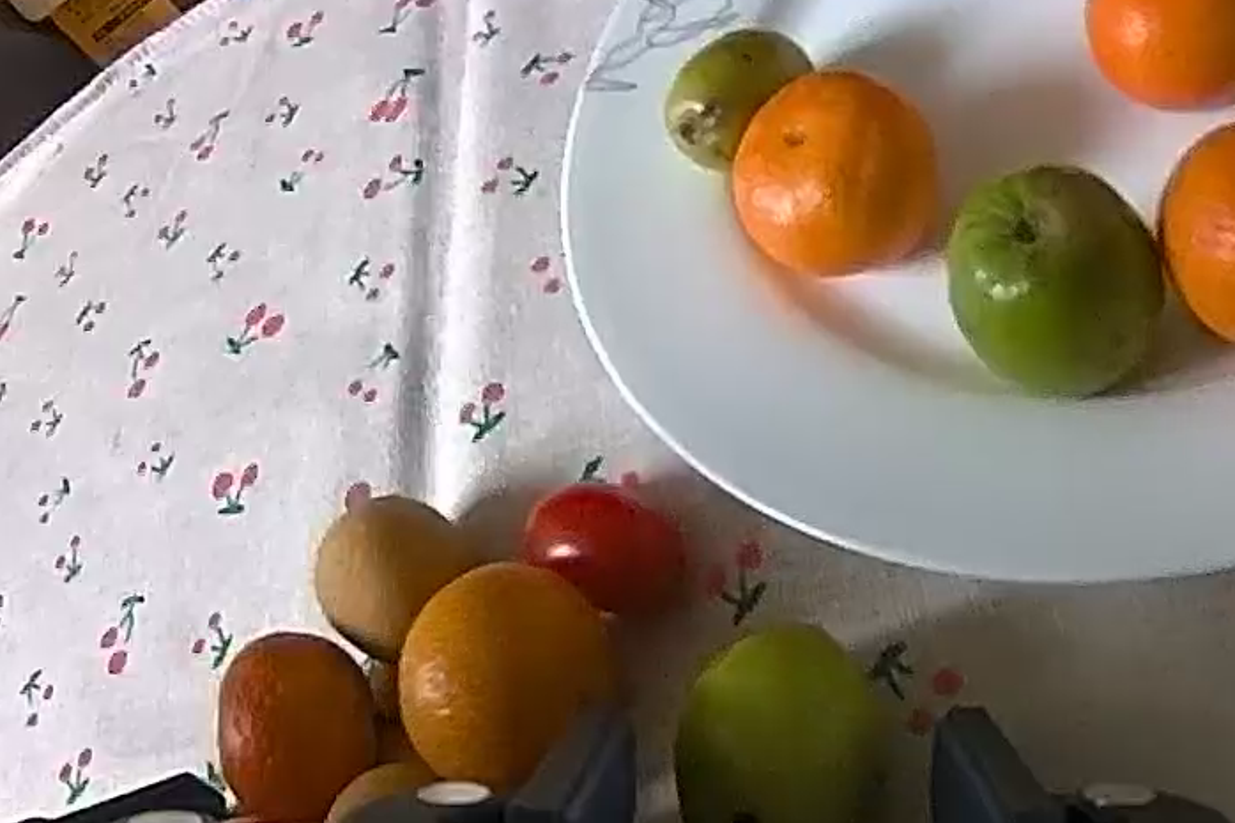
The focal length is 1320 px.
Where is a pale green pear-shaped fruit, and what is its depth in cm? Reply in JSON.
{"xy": [775, 763], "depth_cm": 13.7}
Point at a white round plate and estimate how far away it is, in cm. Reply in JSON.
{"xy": [790, 370], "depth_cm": 20.0}
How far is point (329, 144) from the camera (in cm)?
31.0
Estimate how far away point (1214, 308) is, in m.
0.159
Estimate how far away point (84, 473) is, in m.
0.289
